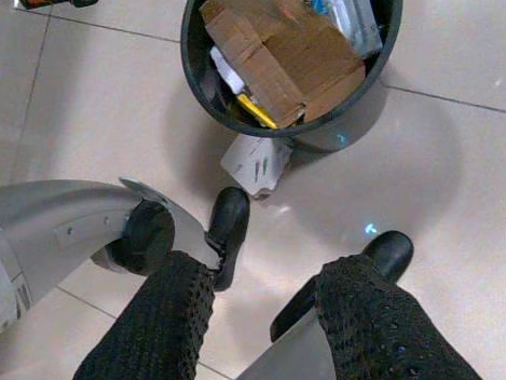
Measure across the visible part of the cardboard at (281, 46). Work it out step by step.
Real size ≈ 11.8 cm
Endpoints: (241, 76), (322, 16)
Size in pixels = √((322 − 241)² + (76 − 16)²) = 101 px
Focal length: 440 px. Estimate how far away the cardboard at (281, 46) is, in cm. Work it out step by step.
Depth = focal length × real size ÷ size in pixels = 440 × 11.8 ÷ 101 = 51.4 cm
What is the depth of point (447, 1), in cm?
61.4
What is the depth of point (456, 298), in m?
0.62
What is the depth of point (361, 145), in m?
0.66
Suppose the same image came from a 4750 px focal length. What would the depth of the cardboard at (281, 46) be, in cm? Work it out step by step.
Depth = focal length × real size ÷ size in pixels = 4750 × 11.8 ÷ 101 = 555.0 cm
